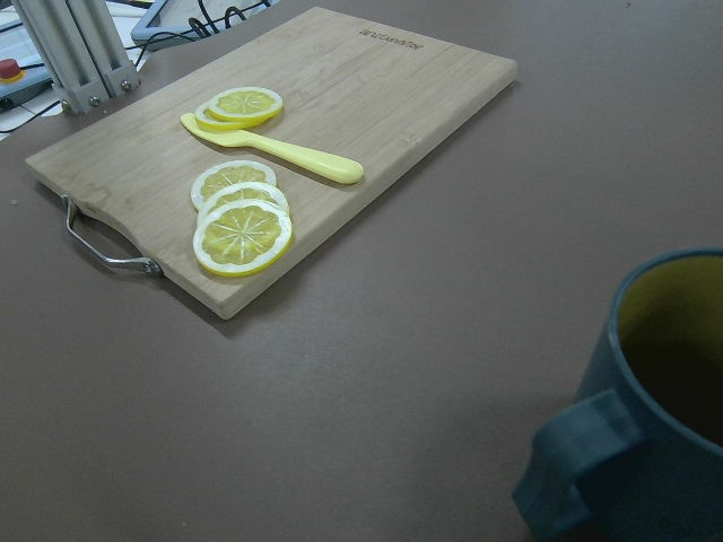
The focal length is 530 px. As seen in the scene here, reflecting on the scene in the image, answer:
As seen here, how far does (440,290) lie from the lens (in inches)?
11.93

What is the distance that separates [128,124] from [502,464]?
374 millimetres

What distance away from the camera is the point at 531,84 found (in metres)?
0.446

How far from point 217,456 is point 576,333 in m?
0.191

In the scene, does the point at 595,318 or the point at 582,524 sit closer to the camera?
the point at 582,524

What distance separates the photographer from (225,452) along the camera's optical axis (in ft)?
0.812

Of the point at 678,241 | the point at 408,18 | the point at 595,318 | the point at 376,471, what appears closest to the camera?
the point at 376,471

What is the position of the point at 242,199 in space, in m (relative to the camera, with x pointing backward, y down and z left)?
(-0.328, -0.047, 0.075)

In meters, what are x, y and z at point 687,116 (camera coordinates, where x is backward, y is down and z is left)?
(-0.398, -0.120, -0.247)

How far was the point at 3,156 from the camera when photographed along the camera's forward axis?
43.5 centimetres

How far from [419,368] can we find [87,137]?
326 mm

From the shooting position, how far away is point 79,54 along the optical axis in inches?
17.23

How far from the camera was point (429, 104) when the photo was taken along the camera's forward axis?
0.408m

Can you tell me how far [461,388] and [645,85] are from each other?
33.0 cm

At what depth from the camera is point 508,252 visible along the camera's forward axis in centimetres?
31.9

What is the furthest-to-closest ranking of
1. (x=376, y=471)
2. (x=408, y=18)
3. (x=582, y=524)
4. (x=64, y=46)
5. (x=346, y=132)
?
1. (x=408, y=18)
2. (x=64, y=46)
3. (x=346, y=132)
4. (x=376, y=471)
5. (x=582, y=524)

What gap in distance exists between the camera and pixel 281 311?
0.302m

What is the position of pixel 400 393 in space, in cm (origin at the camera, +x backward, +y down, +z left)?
(-26.1, 5.9, -1.9)

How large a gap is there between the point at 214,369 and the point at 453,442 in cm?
12.9

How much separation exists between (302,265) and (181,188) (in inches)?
4.25

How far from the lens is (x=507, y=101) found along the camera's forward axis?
0.432 m

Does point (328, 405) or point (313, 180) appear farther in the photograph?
point (313, 180)

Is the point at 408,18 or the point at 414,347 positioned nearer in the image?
the point at 414,347
